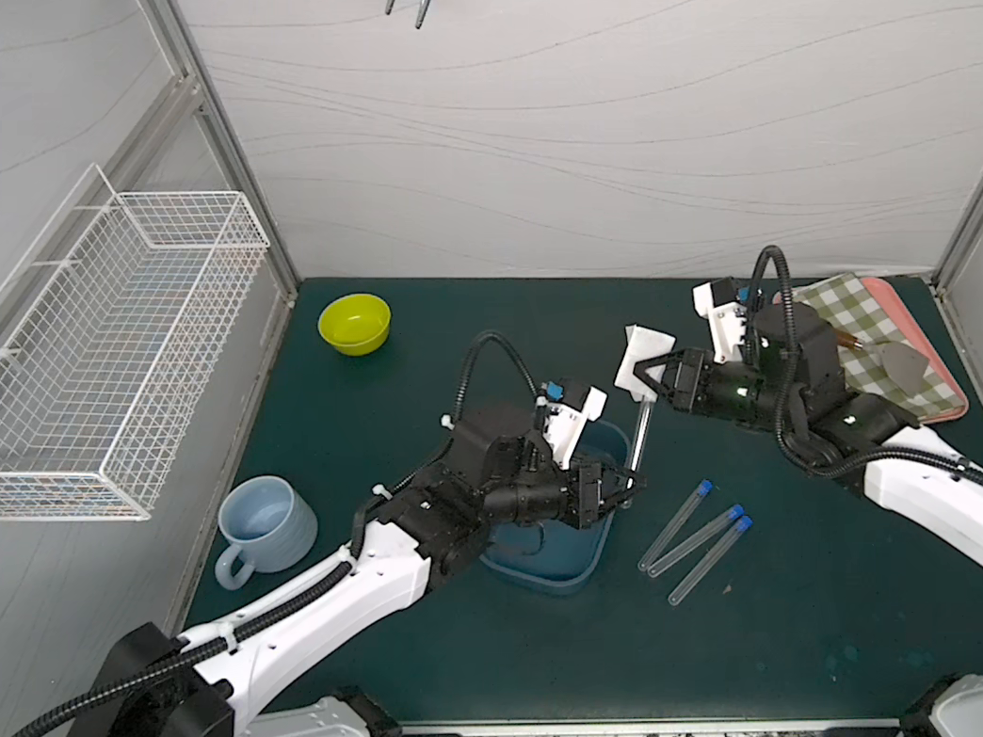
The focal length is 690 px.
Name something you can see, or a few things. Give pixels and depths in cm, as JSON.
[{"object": "blue capped test tube", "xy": [706, 488], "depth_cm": 96.8}, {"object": "yellow green bowl", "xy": [354, 325], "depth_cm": 113.9}, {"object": "blue plastic tub", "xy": [548, 558], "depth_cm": 90.2}, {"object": "wooden handled metal spatula", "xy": [908, 363], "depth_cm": 110.4}, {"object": "white wire basket", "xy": [57, 403], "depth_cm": 68.0}]
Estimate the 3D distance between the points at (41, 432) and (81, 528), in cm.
15.1
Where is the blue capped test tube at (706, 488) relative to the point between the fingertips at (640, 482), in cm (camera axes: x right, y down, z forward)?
10.7, 5.2, 21.3
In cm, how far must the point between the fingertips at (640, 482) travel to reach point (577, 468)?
11.2
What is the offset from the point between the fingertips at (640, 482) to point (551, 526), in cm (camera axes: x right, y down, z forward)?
-9.4, 3.3, -6.0
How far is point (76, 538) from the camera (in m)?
0.745
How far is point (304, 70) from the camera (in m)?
0.965
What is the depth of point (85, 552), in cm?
75.8
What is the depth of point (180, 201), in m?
0.778
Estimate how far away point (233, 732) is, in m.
0.410
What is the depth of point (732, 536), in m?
0.915
